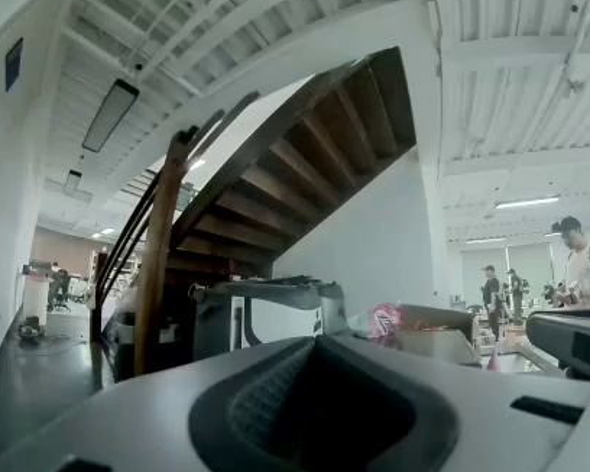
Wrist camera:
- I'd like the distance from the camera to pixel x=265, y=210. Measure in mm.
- 2122mm
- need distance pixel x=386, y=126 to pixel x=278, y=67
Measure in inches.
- 44.0in
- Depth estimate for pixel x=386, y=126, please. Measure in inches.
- 71.0in
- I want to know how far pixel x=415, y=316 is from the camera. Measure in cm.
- 122.1cm
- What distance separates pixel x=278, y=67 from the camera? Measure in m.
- 1.290m
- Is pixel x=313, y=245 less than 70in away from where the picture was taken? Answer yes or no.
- no
